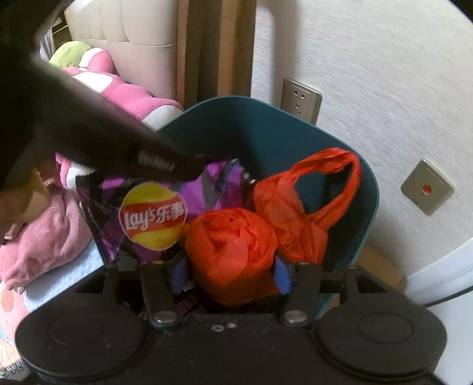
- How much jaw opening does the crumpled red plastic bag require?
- The breadth of the crumpled red plastic bag is about 51 millimetres.
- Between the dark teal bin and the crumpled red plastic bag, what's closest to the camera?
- Between the dark teal bin and the crumpled red plastic bag, the one closer to the camera is the crumpled red plastic bag.
